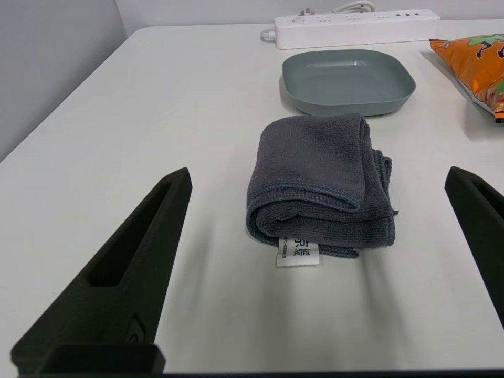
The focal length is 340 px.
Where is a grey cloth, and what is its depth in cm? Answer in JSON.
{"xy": [318, 183], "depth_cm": 19.5}
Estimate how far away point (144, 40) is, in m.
0.522
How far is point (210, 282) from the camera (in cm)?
20.1
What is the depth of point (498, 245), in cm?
9.1
